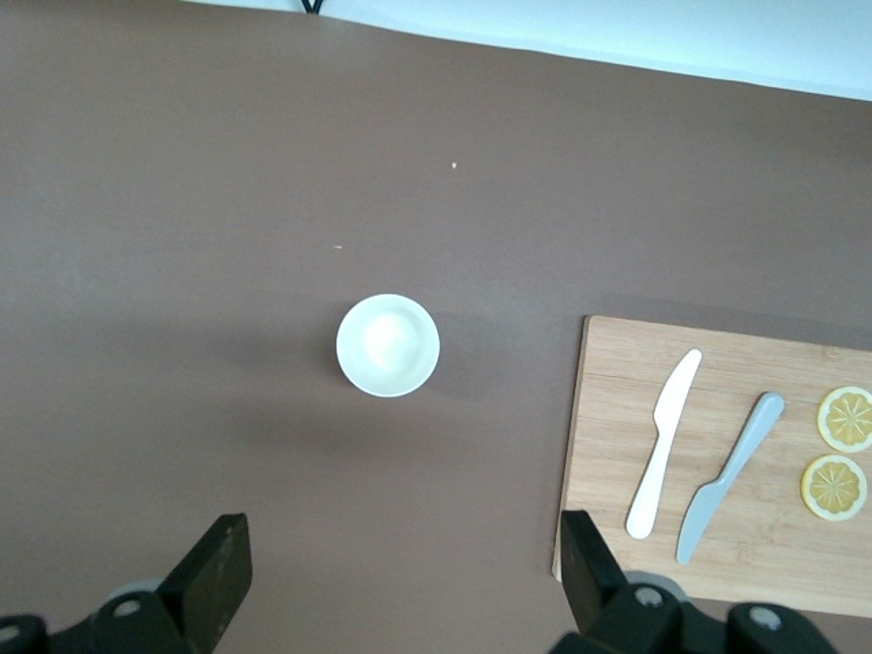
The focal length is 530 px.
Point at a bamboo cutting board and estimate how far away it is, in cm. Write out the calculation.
Location: (767, 551)
Edges: (711, 599), (744, 335)
Size in pixels = sqrt((744 - 711)^2 + (599 - 335)^2) = 266 px
Physical size ≈ 23.7 cm
Depth = focal length * physical size / size in pixels = 530 * 23.7 / 266 = 47.2 cm
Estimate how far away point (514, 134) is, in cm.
47.8
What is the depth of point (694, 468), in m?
0.465
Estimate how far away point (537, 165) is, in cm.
47.8
